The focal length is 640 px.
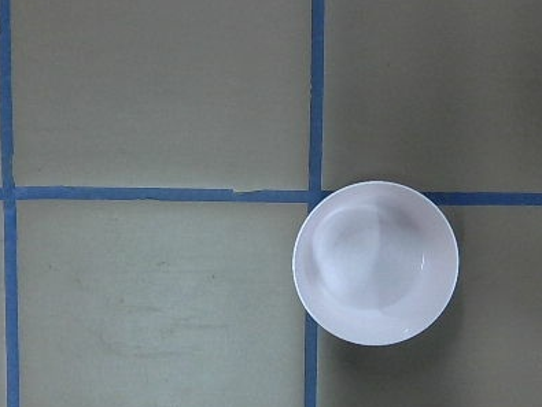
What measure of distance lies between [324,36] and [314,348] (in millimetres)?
244

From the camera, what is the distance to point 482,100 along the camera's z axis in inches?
19.18

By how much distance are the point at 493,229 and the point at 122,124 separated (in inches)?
11.81

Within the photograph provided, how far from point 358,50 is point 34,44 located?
0.815 feet

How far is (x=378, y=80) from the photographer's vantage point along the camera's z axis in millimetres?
490

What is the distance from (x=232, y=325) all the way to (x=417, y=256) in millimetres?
156

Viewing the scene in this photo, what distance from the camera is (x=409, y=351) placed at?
0.499 meters

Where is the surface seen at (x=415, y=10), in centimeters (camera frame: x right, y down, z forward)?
(11.0, -14.7, 48.6)

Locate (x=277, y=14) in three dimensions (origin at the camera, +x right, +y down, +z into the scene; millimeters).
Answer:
(5, -144, 492)

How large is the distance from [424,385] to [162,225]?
0.803 feet

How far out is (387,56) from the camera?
1.605 ft

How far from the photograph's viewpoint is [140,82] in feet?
1.638

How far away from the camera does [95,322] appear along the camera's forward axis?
0.510 m

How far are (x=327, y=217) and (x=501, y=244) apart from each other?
0.139m

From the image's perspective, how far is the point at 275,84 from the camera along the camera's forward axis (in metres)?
0.494

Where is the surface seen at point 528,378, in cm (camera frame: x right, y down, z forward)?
(20.6, 14.0, 49.5)

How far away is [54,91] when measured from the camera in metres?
0.503

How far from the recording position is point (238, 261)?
19.77 inches
